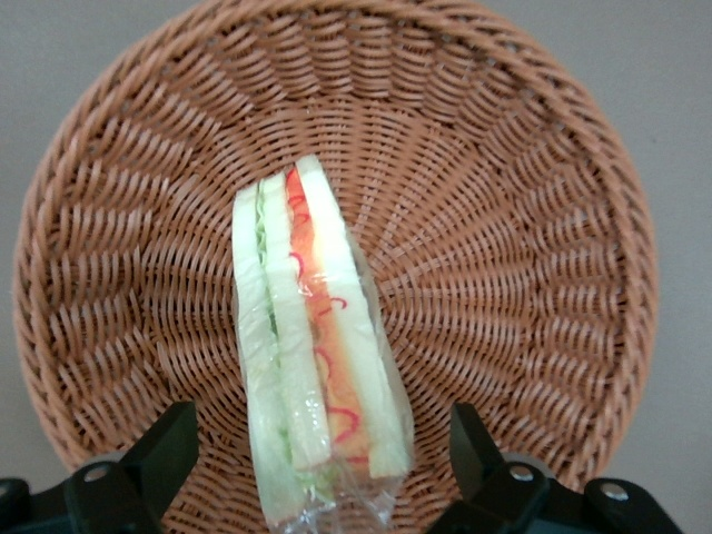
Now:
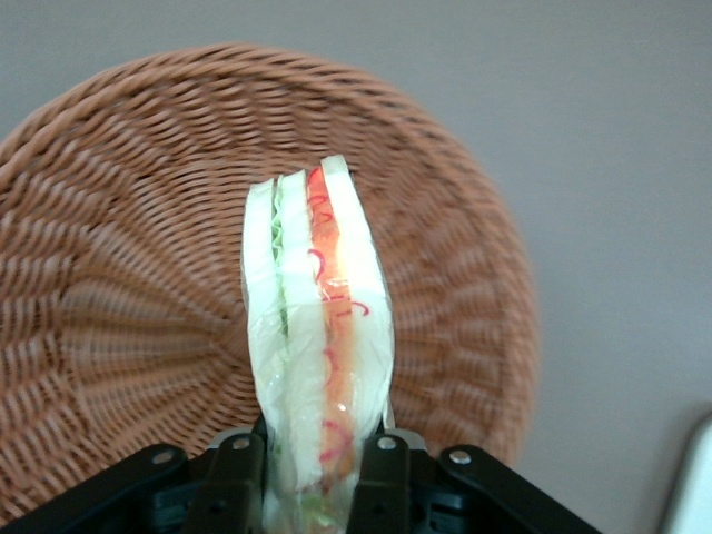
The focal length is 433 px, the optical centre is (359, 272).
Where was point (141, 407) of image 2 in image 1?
[224, 368]
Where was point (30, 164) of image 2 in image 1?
[121, 107]
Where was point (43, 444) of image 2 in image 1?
[130, 401]
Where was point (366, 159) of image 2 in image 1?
[464, 110]
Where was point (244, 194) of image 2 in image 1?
[332, 146]
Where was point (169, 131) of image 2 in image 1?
[259, 76]
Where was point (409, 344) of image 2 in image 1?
[501, 312]
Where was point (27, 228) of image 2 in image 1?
[113, 179]
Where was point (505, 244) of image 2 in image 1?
[626, 203]
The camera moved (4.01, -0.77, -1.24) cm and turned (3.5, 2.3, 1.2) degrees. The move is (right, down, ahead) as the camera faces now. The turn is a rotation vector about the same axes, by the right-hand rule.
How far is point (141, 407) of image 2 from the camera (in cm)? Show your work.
In image 1: (224, 368)
Lens distortion: small
Without the rotation = (224, 368) rotated by (-3.5, -2.3, -1.2) degrees = (205, 401)
Parallax in x = 205 - 141 = 64 px
Pixels from centre = 205 - 359 = -154 px
Depth = (focal length × move right - pixels from centre × move ahead) / parallax = (433 × 4.01 - (-154) × (-1.24)) / 64 = (1736.33 - 190.96) / 64 = 1545.37 / 64 = 24.1 cm
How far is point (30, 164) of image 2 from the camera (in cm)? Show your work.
In image 1: (121, 107)
Lens distortion: small
Without the rotation = (121, 107) rotated by (-3.5, -2.3, -1.2) degrees = (100, 138)
Parallax in x = 100 - 30 = 70 px
Pixels from centre = 100 - 359 = -259 px
Depth = (focal length × move right - pixels from centre × move ahead) / parallax = (433 × 4.01 - (-259) × (-1.24)) / 70 = (1736.33 - 321.16) / 70 = 1415.17 / 70 = 20.2 cm
